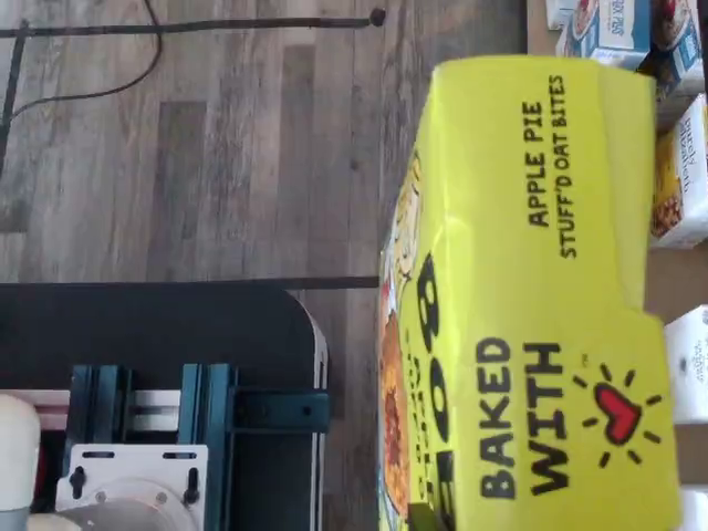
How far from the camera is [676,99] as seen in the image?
88.1cm

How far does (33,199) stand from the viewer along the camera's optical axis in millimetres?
1124

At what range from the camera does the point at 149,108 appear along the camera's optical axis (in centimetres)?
115.1

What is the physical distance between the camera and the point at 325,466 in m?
0.977

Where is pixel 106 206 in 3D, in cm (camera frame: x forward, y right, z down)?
(111.0, -42.5, -11.8)

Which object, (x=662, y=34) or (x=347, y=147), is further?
(x=347, y=147)

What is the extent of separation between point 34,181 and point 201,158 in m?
0.286

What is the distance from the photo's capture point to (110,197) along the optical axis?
43.86 inches

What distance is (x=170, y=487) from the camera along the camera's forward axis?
59.7 cm

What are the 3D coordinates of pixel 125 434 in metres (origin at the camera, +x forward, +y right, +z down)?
(0.661, -0.234, 0.154)

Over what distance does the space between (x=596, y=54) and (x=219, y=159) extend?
1.993 feet

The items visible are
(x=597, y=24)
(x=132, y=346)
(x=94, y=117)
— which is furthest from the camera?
(x=94, y=117)

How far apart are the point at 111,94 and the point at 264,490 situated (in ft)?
2.639

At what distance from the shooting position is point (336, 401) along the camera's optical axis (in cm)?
100.0

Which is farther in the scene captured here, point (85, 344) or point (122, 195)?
point (122, 195)

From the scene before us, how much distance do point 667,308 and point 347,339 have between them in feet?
1.505

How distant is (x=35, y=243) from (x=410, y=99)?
0.663 metres

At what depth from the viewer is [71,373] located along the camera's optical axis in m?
0.701

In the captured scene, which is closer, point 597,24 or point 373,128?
point 597,24

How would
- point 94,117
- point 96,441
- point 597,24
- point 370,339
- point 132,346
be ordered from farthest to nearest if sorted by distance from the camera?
point 94,117 → point 370,339 → point 597,24 → point 132,346 → point 96,441

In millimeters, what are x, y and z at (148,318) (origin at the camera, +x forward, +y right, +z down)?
(709, -227, 43)

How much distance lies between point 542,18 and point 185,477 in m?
0.851

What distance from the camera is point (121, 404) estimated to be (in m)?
0.656
